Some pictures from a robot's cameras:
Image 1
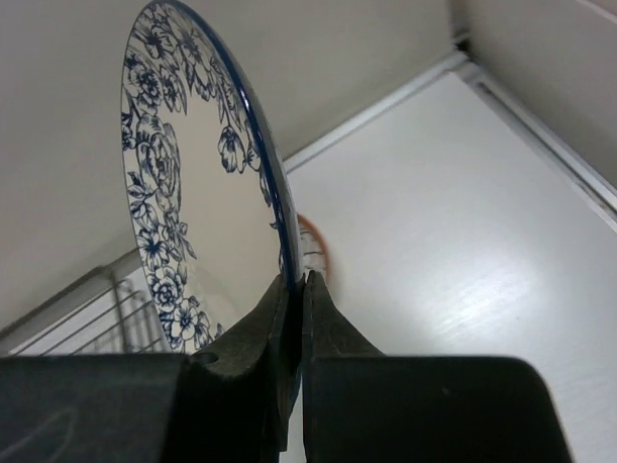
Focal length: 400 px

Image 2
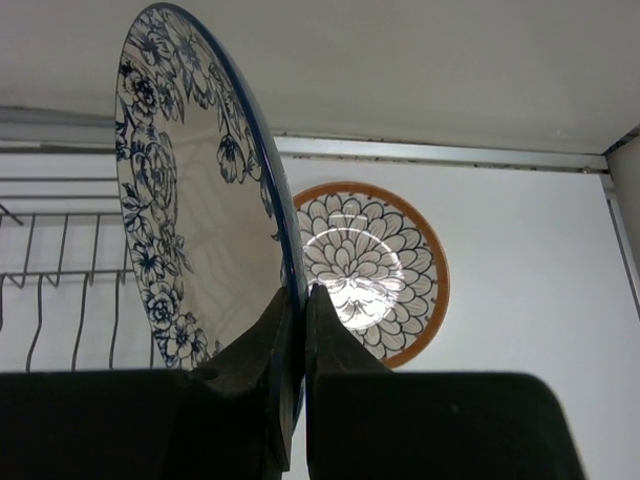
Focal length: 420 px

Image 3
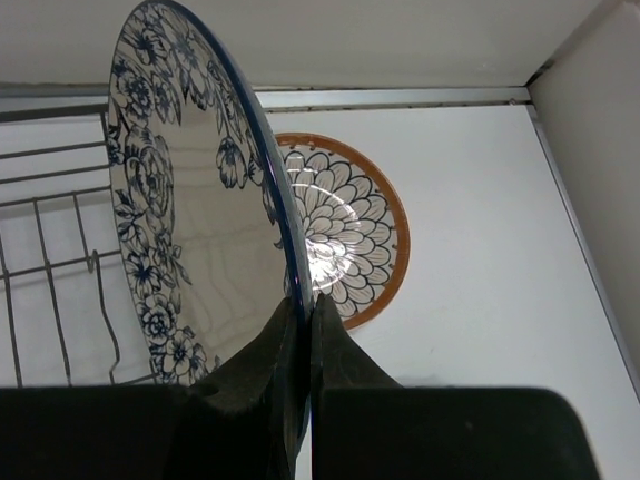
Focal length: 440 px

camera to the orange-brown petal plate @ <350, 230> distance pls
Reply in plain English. It's 460 mm away.
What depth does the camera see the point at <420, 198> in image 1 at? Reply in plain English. About 482 mm.
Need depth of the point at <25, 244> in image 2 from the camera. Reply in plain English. Approximately 412 mm.
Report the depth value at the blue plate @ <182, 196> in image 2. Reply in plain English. About 221 mm.
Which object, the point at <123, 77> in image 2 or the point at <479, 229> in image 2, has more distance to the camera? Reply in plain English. The point at <479, 229> in image 2 is further away.
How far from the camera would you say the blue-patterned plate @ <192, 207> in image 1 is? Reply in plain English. Around 219 mm.
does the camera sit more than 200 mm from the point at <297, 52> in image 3 Yep
